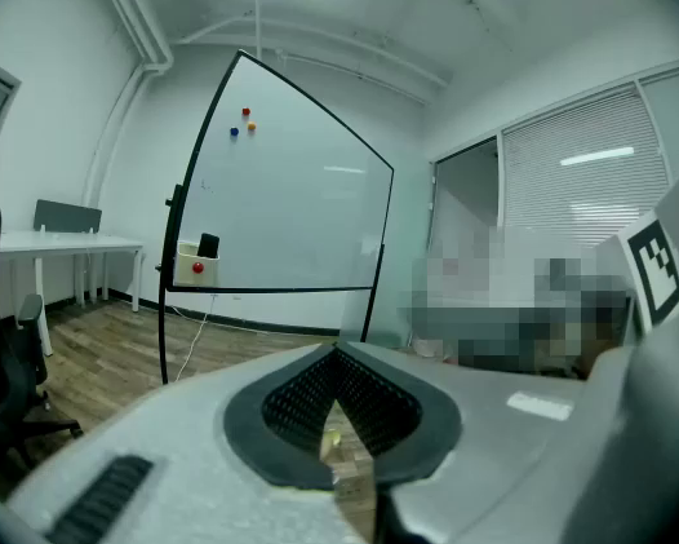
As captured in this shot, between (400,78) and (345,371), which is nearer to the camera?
(345,371)

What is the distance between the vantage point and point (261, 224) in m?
0.682

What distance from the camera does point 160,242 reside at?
5.251 ft

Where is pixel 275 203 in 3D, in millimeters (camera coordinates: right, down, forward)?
(-248, -265, 702)

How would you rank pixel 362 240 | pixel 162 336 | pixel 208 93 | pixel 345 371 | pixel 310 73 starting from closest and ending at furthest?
pixel 345 371, pixel 162 336, pixel 362 240, pixel 208 93, pixel 310 73

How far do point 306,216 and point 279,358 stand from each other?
802mm

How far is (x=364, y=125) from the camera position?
196.1 centimetres

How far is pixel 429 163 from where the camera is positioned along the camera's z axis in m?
2.111

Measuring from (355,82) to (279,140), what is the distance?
2331 mm

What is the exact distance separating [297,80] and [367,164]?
1.829 meters

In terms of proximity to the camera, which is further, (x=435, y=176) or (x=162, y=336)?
(x=435, y=176)

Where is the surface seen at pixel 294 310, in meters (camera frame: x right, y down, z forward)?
(-0.515, 0.459, 2.233)

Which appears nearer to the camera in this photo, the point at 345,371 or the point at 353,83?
the point at 345,371

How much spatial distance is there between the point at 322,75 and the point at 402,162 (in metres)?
1.520

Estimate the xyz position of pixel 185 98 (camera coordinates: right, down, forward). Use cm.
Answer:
(-174.5, -193.4, 131.6)

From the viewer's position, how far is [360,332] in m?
1.745

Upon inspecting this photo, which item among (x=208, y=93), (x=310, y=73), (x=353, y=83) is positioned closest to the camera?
(x=208, y=93)

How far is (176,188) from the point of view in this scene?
0.432 m

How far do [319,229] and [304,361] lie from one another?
850mm

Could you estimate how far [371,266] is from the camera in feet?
4.317

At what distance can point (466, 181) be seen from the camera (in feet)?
6.164

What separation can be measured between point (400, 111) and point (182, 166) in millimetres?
2788

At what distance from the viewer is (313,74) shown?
1.688 m
